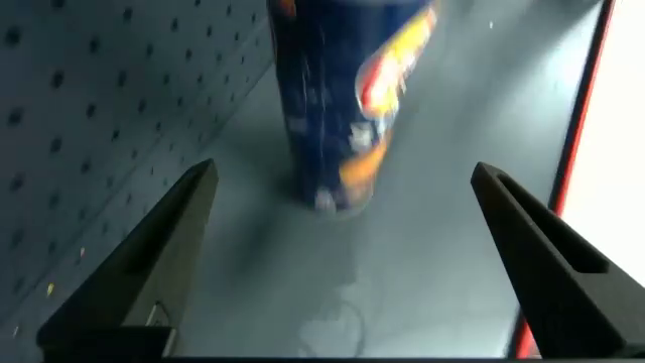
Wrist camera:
What is the depth value of the blue can at (338, 101) (mm)? Answer: About 134 mm from the camera.
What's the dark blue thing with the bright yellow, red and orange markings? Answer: It looks like a can or similar cylindrical container with a colourful printed design.
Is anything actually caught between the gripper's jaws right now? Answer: No, the jaws are open and don't appear to be holding anything.
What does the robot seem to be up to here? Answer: Reaching to grasp something
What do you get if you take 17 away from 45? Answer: 28
So how far away from us is point (384, 294) in this picture (mm)? Answer: The depth is 248 mm.
